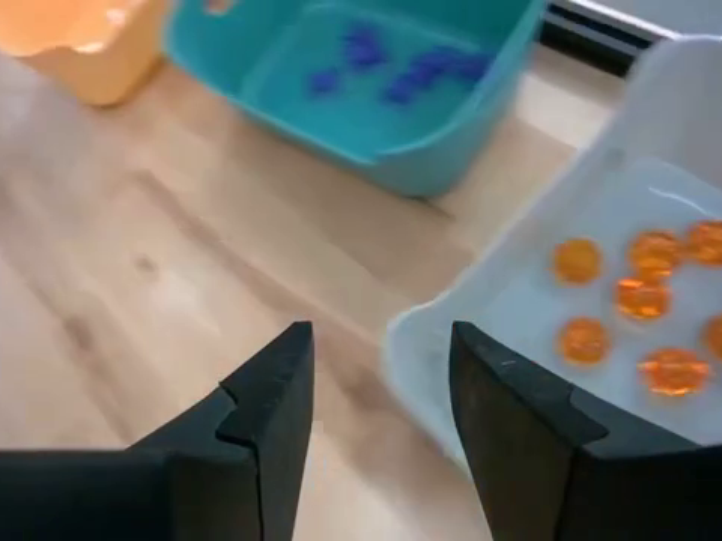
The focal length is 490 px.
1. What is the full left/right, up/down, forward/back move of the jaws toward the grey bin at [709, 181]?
Right: 6.7 inches, up: 0.5 inches, forward: 5.6 inches.
